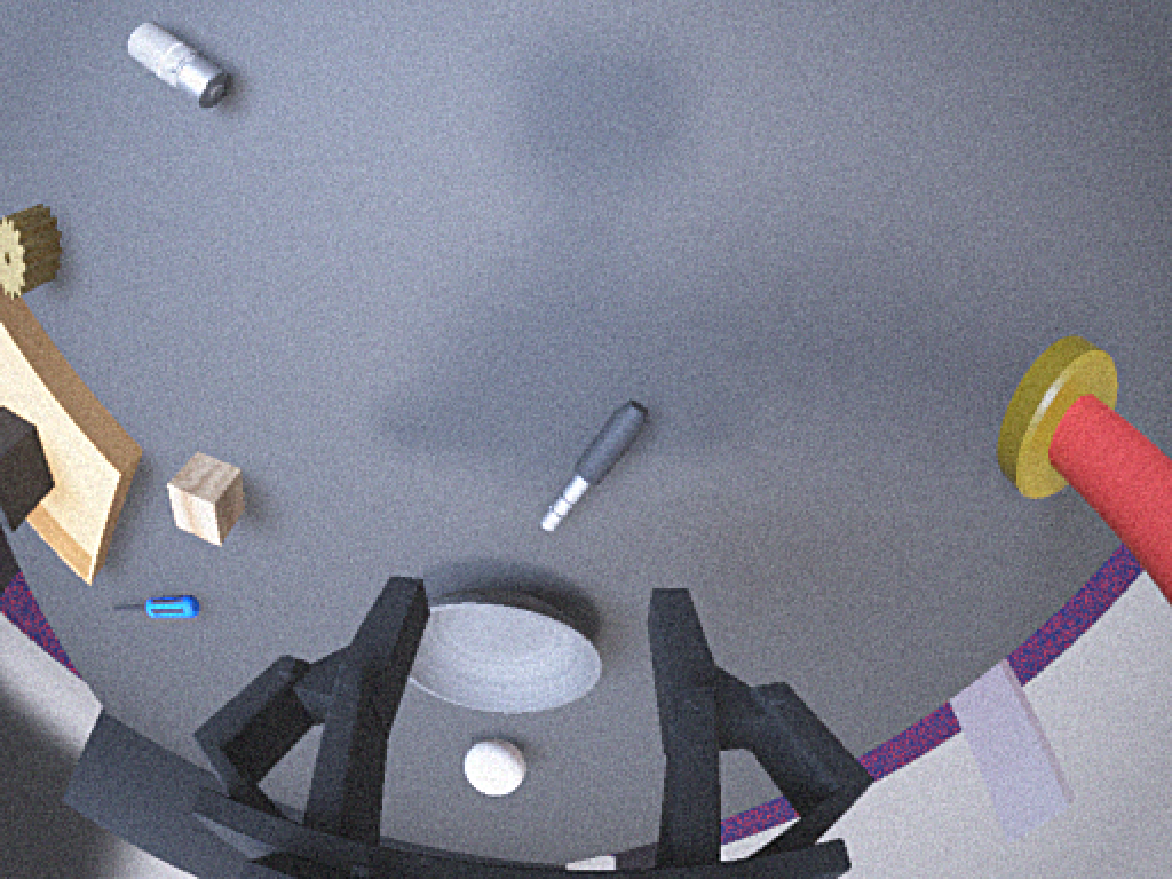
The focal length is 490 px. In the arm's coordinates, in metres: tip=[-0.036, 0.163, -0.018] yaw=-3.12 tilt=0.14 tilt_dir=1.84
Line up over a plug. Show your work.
Plug: pixel (598, 458)
Where the gripper would land: (546, 437)
Error right in the picture ≈ 0.018 m
Error up in the picture ≈ -0.001 m
Picture right, in the arm's axes = (cos(yaw), sin(yaw)) = (cos(-3.12), sin(-3.12)) = (-1.000, -0.022)
Picture up, in the arm's axes = (-sin(yaw), cos(yaw)) = (0.022, -1.000)
Move = error right * picture right + error up * picture up = 0.018 * (-1.000, -0.022) + (-0.001) * (0.022, -1.000) = (-0.018, 0.001) m
Goal = tip + move = (-0.036, 0.163) + (-0.018, 0.001) = (-0.054, 0.164) m
Distance to move = sqrt((-0.018)^2 + 0.001^2) = 0.018 m
Already lined up (within 0.02 m)? 0.018 < 0.02, so yes
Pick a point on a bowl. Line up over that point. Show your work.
Bowl: pixel (502, 653)
Where the gripper would land: (546, 437)
Error right in the picture ≈ -0.028 m
Error up in the picture ≈ -0.136 m
Picture right, in the arm's axes = (cos(yaw), sin(yaw)) = (cos(-3.12), sin(-3.12)) = (-1.000, -0.022)
Picture up, in the arm's axes = (-sin(yaw), cos(yaw)) = (0.022, -1.000)
Move = error right * picture right + error up * picture up = -0.028 * (-1.000, -0.022) + (-0.136) * (0.022, -1.000) = (0.025, 0.137) m
Goal = tip + move = (-0.036, 0.163) + (0.025, 0.137) = (-0.011, 0.300) m
Distance to move = sqrt(0.025^2 + 0.137^2) = 0.139 m
Already lined up (within 0.02 m)? 0.139 >= 0.02, so no
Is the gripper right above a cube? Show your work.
Cube: pixel (207, 497)
Where the gripper would land: (546, 437)
Error right in the picture ≈ -0.143 m
Error up in the picture ≈ -0.016 m
Picture right, in the arm's axes = (cos(yaw), sin(yaw)) = (cos(-3.12), sin(-3.12)) = (-1.000, -0.022)
Picture up, in the arm's axes = (-sin(yaw), cos(yaw)) = (0.022, -1.000)
Move = error right * picture right + error up * picture up = -0.143 * (-1.000, -0.022) + (-0.016) * (0.022, -1.000) = (0.143, 0.019) m
Goal = tip + move = (-0.036, 0.163) + (0.143, 0.019) = (0.107, 0.182) m
Distance to move = sqrt(0.143^2 + 0.019^2) = 0.144 m
Lined up (within 0.02 m)? 0.144 >= 0.02, so no
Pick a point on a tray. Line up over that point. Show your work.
Tray: pixel (62, 445)
Where the gripper would land: (546, 437)
Error right in the picture ≈ -0.290 m
Error up in the picture ≈ -0.005 m
Picture right, in the arm's axes = (cos(yaw), sin(yaw)) = (cos(-3.12), sin(-3.12)) = (-1.000, -0.022)
Picture up, in the arm's axes = (-sin(yaw), cos(yaw)) = (0.022, -1.000)
Move = error right * picture right + error up * picture up = -0.290 * (-1.000, -0.022) + (-0.005) * (0.022, -1.000) = (0.290, 0.011) m
Goal = tip + move = (-0.036, 0.163) + (0.290, 0.011) = (0.254, 0.174) m
Distance to move = sqrt(0.290^2 + 0.011^2) = 0.290 m
Already lined up (within 0.02 m)? 0.290 >= 0.02, so no
